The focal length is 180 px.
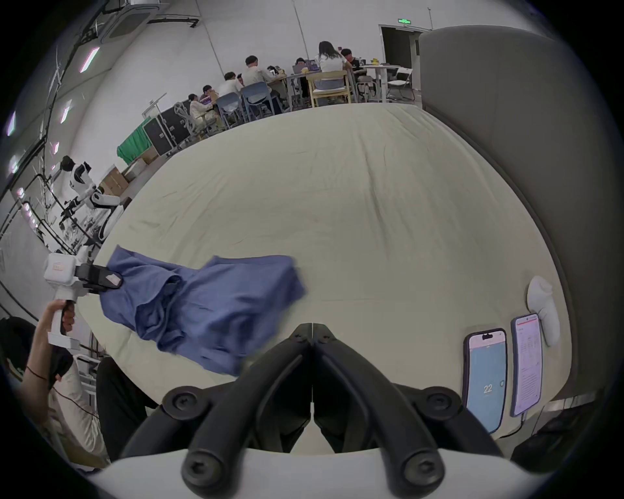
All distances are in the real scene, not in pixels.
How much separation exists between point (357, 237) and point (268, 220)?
188 millimetres

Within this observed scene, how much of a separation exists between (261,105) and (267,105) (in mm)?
142

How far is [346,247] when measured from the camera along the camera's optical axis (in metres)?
0.308

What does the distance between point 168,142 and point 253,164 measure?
5.353m

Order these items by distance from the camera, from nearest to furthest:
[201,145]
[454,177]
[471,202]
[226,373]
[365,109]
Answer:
[226,373] → [471,202] → [454,177] → [365,109] → [201,145]

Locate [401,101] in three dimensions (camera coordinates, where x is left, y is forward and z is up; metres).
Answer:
(-1.855, 2.717, 3.067)

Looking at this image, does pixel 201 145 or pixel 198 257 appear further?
pixel 201 145

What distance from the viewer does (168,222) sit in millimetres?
501

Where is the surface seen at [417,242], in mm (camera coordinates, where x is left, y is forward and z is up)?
(-181, 284, 13)

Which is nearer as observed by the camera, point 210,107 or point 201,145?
point 201,145

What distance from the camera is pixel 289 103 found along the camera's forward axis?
9.252 feet

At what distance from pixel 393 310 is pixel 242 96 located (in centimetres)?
363.6

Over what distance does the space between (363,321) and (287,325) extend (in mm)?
107

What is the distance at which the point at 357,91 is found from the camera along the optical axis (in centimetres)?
272.5

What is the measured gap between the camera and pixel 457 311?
0.205 meters

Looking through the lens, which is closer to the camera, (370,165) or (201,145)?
(370,165)

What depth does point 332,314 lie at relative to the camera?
24.8cm

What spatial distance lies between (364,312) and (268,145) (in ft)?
2.338

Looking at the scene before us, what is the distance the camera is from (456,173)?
0.367 meters

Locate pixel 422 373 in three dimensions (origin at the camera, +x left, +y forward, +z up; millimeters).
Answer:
(-142, 175, -159)

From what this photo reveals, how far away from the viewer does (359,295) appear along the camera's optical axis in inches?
10.09

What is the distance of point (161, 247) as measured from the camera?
1.411 feet

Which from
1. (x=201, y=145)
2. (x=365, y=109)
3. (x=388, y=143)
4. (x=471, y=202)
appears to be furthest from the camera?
(x=201, y=145)
